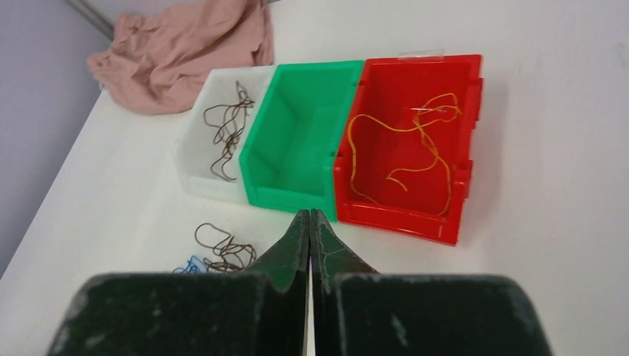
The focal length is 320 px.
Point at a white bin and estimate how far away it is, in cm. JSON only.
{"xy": [197, 152], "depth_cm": 46.1}
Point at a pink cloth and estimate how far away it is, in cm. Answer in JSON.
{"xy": [208, 35], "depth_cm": 60.8}
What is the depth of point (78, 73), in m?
0.753
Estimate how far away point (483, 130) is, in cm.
35.6
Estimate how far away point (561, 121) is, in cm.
32.7
